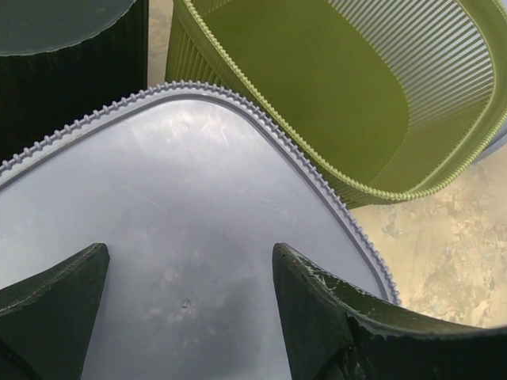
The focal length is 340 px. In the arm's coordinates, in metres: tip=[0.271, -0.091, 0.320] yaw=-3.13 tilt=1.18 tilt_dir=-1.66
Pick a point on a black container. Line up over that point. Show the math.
Black container: pixel (15, 63)
Spot straight below the gripper: (185, 253)
Error right in the picture ≈ -0.099 m
Error up in the picture ≈ 0.109 m
Picture right, in the arm's axes = (cos(yaw), sin(yaw)) = (cos(-3.13), sin(-3.13)) = (-1.000, -0.012)
Picture up, in the arm's axes = (-sin(yaw), cos(yaw)) = (0.012, -1.000)
Move = error right × picture right + error up × picture up = -0.099 × (-1.000, -0.012) + 0.109 × (0.012, -1.000) = (0.100, -0.108) m
Goal = tip + move = (0.271, -0.091) + (0.100, -0.108) = (0.371, -0.199) m
Length of the move = √(0.100² + (-0.108)²) = 0.147 m
Lined up to begin with (within 0.02 m)? 0.147 ≥ 0.02, so no
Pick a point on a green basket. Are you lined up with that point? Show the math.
Green basket: pixel (386, 79)
Spot straight below the gripper: (185, 253)
Error right in the picture ≈ 0.239 m
Error up in the picture ≈ 0.214 m
Picture right, in the arm's axes = (cos(yaw), sin(yaw)) = (cos(-3.13), sin(-3.13)) = (-1.000, -0.012)
Picture up, in the arm's axes = (-sin(yaw), cos(yaw)) = (0.012, -1.000)
Move = error right × picture right + error up × picture up = 0.239 × (-1.000, -0.012) + 0.214 × (0.012, -1.000) = (-0.236, -0.217) m
Goal = tip + move = (0.271, -0.091) + (-0.236, -0.217) = (0.035, -0.308) m
Length of the move = √((-0.236)² + (-0.217)²) = 0.321 m
Lined up (within 0.02 m)? 0.321 ≥ 0.02, so no
